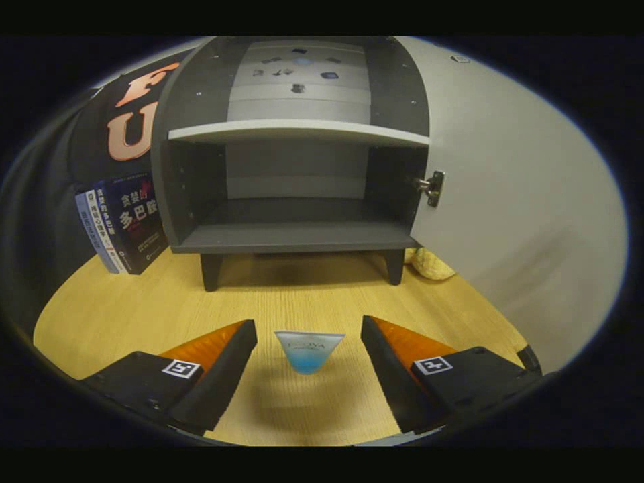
For the point at column 441, row 232 and the point at column 316, row 170, whose distance to the camera is larger?
The point at column 316, row 170
From where the camera sits, does the point at column 350, row 110 lie nearer than the point at column 388, row 362? Yes or no?
No
Could you work out the distance between the point at column 441, row 232 and the point at column 451, row 381, in mm?
275 mm
At what distance from the camera does the point at column 451, row 381 appear, in mm?
55 mm
